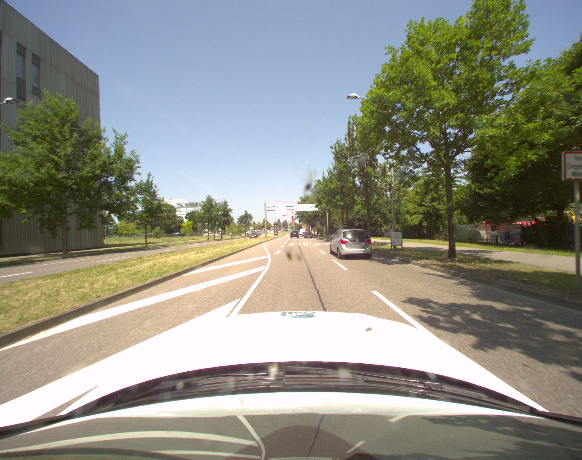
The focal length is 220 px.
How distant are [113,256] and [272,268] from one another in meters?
16.7

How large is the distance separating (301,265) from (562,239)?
20415mm

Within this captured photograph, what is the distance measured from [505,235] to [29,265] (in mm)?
36889

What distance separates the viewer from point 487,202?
16.2m

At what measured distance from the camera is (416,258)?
9538mm

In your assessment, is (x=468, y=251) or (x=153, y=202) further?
(x=153, y=202)

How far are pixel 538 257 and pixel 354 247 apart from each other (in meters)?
7.15

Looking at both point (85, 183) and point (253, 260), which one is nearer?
point (253, 260)

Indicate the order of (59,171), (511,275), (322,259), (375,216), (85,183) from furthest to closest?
(375,216) > (85,183) > (59,171) > (322,259) > (511,275)

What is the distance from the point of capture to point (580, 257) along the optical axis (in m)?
8.38

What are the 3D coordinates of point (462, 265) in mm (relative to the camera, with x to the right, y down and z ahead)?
(5999, 1289, 7818)

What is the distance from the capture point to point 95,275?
24.0 ft

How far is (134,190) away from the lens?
2308cm

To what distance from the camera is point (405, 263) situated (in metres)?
9.42

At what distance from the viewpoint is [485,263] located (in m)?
8.17

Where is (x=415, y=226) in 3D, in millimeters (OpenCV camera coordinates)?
(17732, -361, 31952)

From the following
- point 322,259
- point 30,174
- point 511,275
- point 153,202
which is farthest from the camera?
point 153,202

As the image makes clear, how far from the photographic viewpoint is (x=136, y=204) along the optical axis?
1041 inches

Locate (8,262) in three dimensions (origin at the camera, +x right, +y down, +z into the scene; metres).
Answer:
(-18.85, 2.20, 14.31)

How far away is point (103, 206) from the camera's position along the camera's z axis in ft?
66.7

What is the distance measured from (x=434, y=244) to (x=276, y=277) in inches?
610

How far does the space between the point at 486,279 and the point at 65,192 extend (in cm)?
3028
